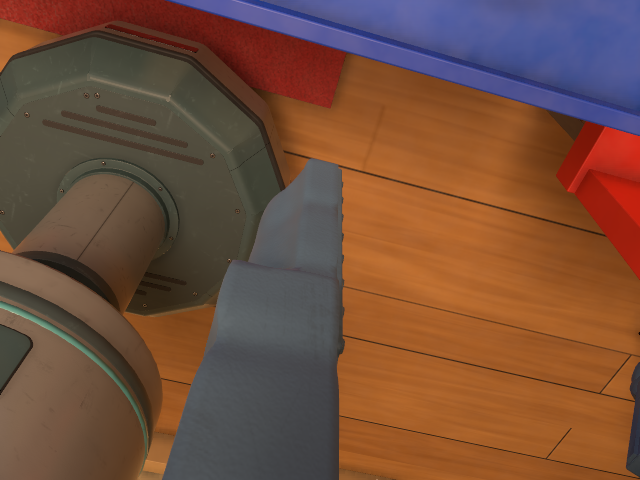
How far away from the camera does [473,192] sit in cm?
106.1

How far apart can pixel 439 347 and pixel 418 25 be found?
1000 mm

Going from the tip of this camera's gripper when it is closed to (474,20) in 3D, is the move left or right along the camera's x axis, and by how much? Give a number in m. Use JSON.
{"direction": "right", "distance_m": 0.113}

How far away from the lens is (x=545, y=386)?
134.7 centimetres

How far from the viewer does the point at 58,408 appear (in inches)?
16.84

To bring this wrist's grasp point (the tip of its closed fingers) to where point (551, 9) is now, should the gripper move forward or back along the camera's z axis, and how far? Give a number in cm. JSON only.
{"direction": "forward", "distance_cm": 24.6}

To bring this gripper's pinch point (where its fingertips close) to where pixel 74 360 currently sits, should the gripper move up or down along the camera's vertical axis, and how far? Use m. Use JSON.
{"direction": "down", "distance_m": 0.110}

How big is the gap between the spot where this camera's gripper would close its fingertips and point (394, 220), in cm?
96.4

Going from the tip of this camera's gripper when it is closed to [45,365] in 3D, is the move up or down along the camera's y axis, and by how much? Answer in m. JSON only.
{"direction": "down", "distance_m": 0.109}

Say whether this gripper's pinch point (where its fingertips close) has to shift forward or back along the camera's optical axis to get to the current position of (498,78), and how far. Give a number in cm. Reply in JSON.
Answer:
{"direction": "forward", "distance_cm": 25.5}

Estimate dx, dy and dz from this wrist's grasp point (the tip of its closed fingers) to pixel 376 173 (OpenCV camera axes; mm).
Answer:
(107, -123, 896)

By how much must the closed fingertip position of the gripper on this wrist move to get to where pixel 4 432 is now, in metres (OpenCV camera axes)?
(-0.228, 0.144, 0.235)

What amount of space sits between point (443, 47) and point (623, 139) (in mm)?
401

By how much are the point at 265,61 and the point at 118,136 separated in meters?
0.282

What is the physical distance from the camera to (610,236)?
63.4 cm

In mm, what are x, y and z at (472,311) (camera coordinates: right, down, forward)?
(347, 163, 1225)

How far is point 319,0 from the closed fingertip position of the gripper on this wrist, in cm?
30.2

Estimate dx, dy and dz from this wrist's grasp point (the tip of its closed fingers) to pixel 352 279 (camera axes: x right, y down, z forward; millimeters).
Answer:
(69, 94, 1038)

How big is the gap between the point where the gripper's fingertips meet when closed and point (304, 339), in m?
0.072

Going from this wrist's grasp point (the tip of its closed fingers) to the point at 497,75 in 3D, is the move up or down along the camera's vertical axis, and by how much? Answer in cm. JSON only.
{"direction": "up", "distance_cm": 11.7}
